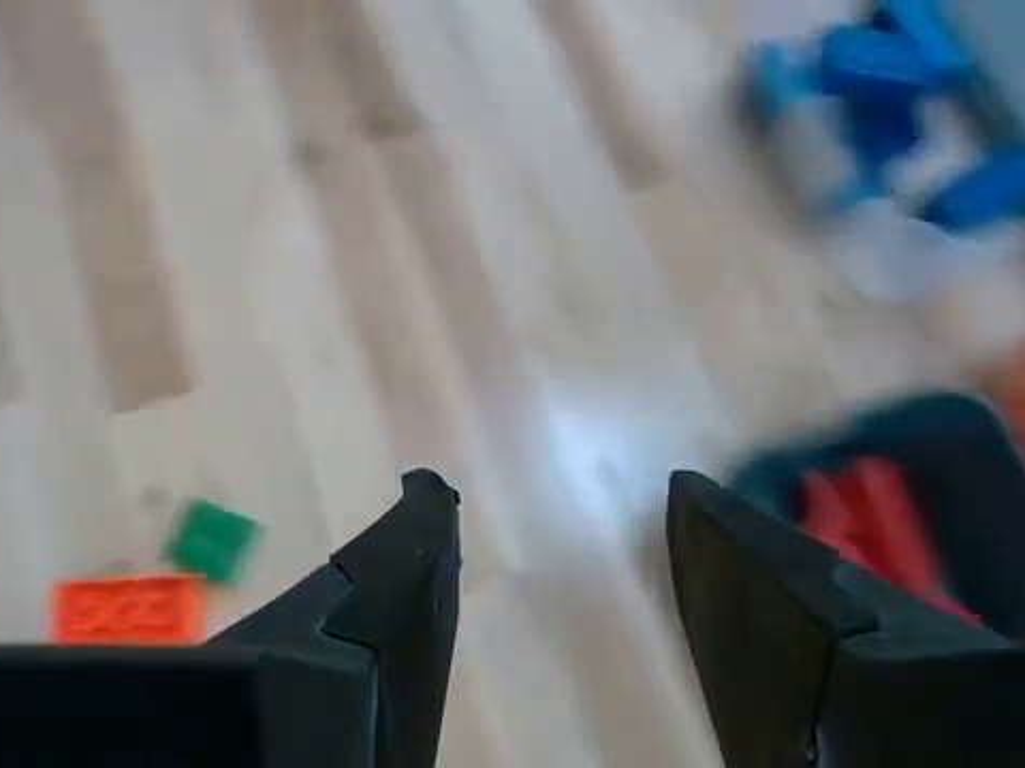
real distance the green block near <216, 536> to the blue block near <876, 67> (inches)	16.8
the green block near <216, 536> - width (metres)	0.033
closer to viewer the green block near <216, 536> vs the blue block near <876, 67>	green block
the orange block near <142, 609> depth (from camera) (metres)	0.313
